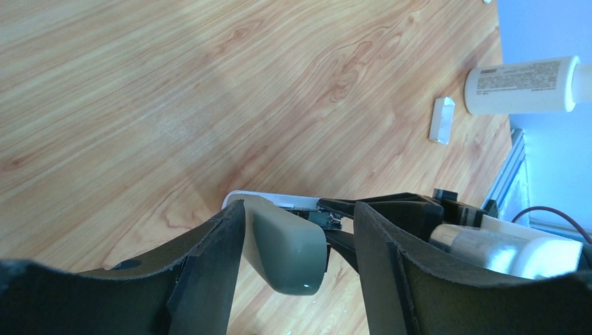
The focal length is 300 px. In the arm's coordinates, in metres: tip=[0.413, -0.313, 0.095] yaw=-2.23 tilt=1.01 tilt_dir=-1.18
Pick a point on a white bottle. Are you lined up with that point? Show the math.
White bottle: at (541, 86)
Going straight down, the gripper lands at: (225, 187)
Gap right in the image ≈ 0.383 m
Gap up in the image ≈ 0.111 m
Image right, in the arm's axes = (cos(yaw), sin(yaw)) = (cos(-2.23), sin(-2.23)) = (-0.612, -0.790)
Image up, in the arm's axes = (-sin(yaw), cos(yaw)) = (0.790, -0.612)
Move = gap right · image right + gap up · image up = 0.383 · (-0.612, -0.790) + 0.111 · (0.790, -0.612) = (-0.147, -0.371) m
Goal = tip + move = (0.413, -0.313) + (-0.147, -0.371) = (0.266, -0.684) m
Distance to move = √((-0.147)² + (-0.371)²) = 0.399 m
Lined up (within 0.02 m)? 0.399 ≥ 0.02, so no
